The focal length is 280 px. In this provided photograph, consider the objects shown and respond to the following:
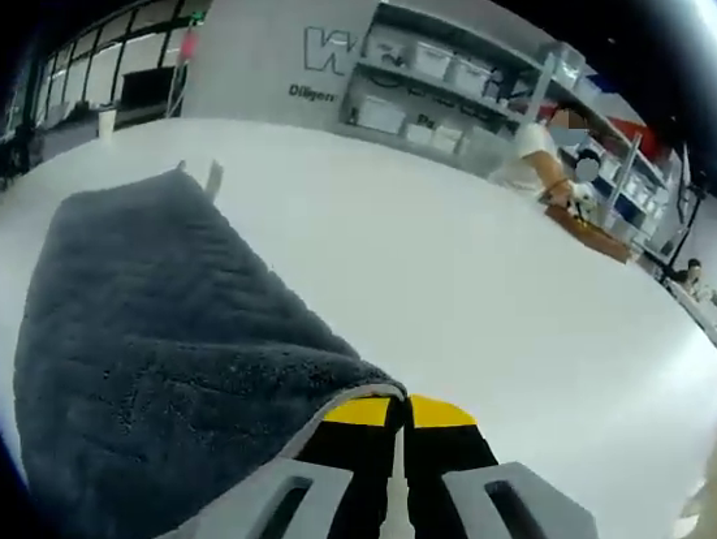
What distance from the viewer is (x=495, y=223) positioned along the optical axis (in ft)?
1.557

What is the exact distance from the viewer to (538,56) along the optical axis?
1.567 metres

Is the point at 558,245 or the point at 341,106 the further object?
the point at 341,106

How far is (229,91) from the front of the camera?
6.935 ft

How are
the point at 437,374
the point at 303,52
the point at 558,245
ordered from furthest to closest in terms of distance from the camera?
the point at 303,52, the point at 558,245, the point at 437,374

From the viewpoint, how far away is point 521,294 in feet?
0.878

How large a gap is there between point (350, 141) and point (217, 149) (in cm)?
50.7

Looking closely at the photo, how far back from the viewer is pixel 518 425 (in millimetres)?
131

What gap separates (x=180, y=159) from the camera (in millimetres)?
397

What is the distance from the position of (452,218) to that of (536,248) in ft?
0.581

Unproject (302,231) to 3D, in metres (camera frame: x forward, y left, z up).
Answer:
(0.273, 0.057, 0.038)

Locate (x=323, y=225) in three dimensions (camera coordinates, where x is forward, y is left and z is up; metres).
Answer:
(0.293, 0.038, 0.047)

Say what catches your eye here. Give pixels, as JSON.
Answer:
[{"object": "dark grey towel", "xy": [155, 362]}]

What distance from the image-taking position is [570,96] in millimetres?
1692

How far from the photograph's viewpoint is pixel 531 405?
14.5cm

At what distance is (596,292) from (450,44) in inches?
106.83

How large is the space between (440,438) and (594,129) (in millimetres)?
3765

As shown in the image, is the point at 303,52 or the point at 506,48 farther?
the point at 303,52
